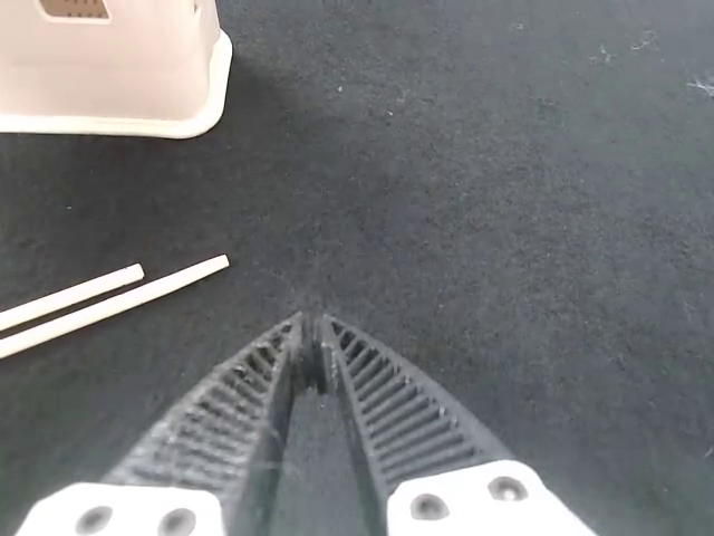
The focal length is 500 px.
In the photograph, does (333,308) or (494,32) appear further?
(494,32)

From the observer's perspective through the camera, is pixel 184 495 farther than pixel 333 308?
No

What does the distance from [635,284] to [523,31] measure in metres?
0.15

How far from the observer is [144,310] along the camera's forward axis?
183 millimetres

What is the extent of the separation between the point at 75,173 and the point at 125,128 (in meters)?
0.03

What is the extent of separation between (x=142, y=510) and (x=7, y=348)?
0.14m

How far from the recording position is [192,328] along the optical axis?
0.593 feet

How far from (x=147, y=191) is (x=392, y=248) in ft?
0.34

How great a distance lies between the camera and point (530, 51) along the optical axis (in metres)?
0.26

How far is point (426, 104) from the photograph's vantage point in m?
0.24

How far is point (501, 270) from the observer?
19.7cm

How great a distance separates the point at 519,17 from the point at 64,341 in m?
0.26

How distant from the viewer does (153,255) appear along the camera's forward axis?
0.634 ft

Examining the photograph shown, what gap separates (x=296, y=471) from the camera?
160 mm

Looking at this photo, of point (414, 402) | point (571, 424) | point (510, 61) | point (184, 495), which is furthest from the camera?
point (510, 61)

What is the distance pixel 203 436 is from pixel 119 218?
0.14m

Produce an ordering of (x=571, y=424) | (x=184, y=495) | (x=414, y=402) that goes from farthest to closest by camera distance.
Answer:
(x=571, y=424) → (x=414, y=402) → (x=184, y=495)

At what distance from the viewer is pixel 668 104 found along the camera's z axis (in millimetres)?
244

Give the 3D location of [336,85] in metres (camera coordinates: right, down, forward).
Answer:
(-0.017, -0.087, 0.240)

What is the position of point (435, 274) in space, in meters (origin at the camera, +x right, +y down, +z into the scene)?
(0.025, 0.002, 0.195)

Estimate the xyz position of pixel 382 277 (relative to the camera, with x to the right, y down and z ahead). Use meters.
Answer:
(0.004, 0.003, 0.194)

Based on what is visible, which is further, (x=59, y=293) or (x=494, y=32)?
(x=494, y=32)

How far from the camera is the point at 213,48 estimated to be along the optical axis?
0.748ft
